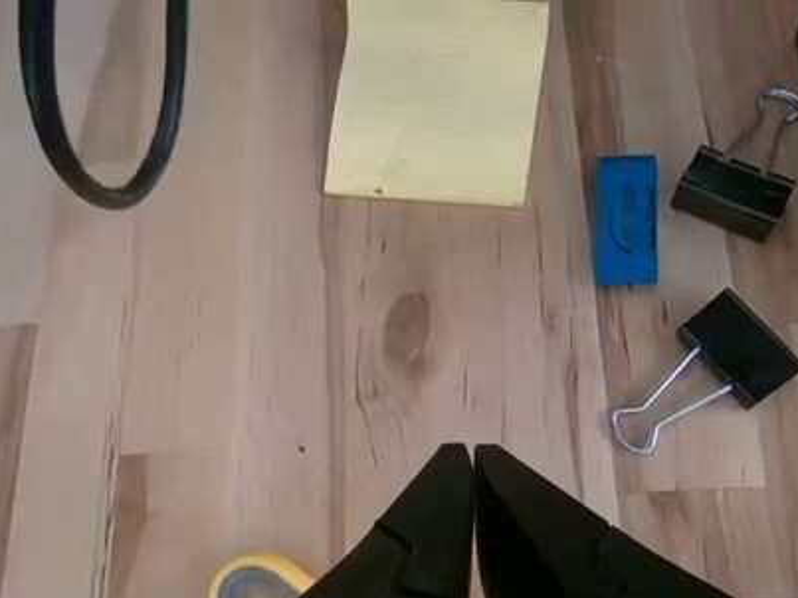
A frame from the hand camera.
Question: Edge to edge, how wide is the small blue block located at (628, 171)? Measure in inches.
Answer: 0.8

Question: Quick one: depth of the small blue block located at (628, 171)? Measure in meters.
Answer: 0.219

